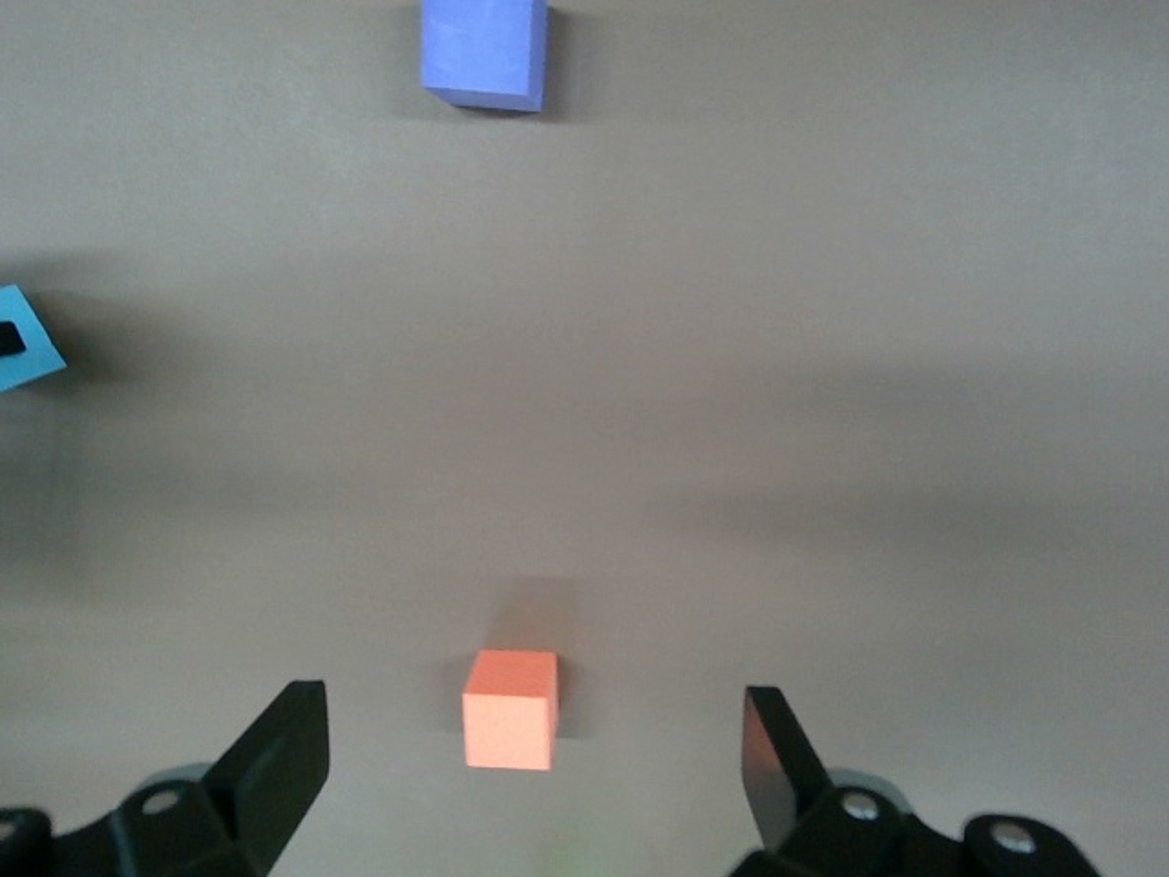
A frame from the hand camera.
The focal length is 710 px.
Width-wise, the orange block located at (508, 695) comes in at 69 millimetres.
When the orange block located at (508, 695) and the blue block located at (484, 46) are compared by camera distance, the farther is the orange block.
